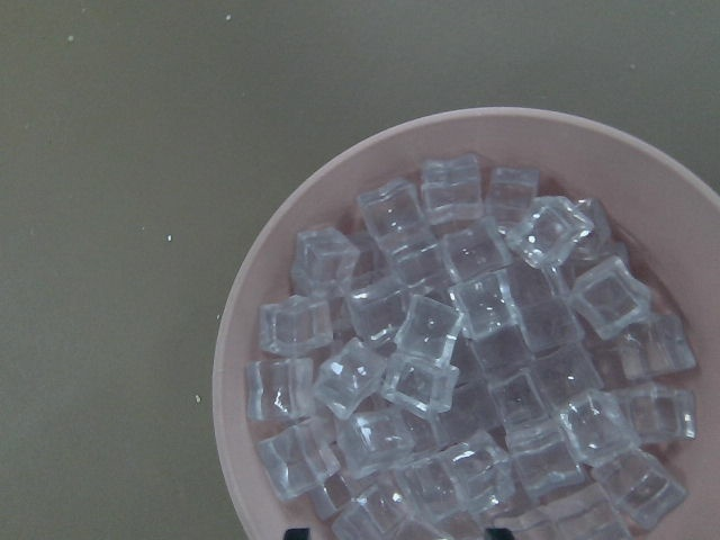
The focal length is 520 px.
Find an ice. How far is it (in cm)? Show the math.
Location: (278, 383)
Edges: (248, 391), (310, 388)
Apparent span = √((310 − 248)² + (391 − 388)²) = 62 px
Real span ≈ 2.5 cm
Distance = focal length × real span ÷ apparent span = 520 × 2.5 ÷ 62 = 21.0 cm
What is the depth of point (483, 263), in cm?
21.8
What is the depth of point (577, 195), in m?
0.222
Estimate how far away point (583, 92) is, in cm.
29.8
